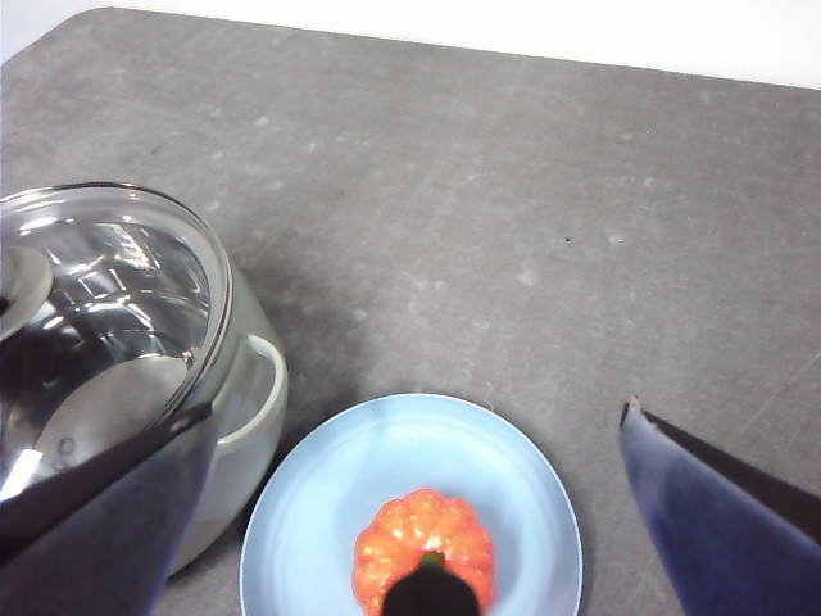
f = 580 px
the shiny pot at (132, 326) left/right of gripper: left
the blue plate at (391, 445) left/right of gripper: left
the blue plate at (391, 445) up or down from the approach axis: down
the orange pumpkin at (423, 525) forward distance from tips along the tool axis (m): 0.13
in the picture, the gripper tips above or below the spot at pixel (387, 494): above
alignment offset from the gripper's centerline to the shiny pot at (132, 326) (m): left 0.21; down 0.10
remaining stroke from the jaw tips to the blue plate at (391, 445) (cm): 22
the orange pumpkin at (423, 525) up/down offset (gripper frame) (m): down 0.15
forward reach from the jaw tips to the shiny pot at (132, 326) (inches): 11
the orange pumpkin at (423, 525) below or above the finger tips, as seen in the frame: below
